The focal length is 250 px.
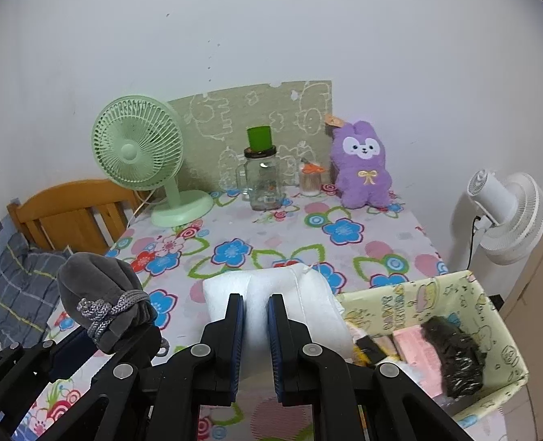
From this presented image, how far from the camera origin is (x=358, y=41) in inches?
18.88

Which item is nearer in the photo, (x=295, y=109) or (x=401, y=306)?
(x=401, y=306)

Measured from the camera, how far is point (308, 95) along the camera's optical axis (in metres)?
0.57

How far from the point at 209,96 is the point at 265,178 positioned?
0.28m

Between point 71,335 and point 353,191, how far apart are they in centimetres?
54.5

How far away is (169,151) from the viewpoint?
453 millimetres

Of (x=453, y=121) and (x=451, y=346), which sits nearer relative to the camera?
(x=451, y=346)

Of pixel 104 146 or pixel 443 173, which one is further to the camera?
pixel 443 173

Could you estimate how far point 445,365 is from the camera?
0.18m

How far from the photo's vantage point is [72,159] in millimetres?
663

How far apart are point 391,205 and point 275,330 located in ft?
1.79

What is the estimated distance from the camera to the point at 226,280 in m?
0.14

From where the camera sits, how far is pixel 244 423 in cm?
19.6

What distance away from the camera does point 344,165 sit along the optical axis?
54.7cm

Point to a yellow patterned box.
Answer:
(487, 321)

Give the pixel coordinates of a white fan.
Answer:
(508, 217)

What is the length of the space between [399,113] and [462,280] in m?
0.51

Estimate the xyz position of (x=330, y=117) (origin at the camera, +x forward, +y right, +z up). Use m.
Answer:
(0.586, 0.152, 0.264)

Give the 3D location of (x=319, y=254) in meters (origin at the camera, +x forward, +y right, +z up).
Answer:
(0.428, 0.084, -0.058)
